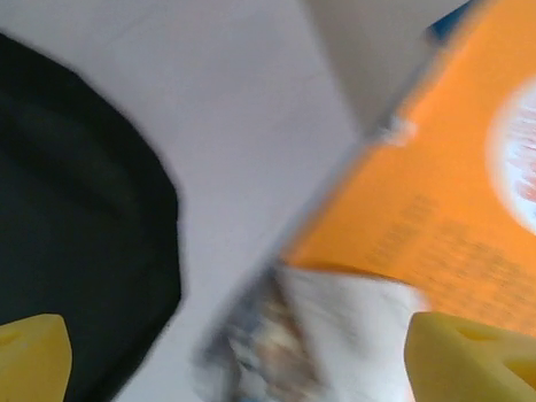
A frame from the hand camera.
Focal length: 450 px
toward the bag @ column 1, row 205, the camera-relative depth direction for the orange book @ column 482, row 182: farther
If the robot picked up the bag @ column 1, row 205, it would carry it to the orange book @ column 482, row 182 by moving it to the right in the frame.
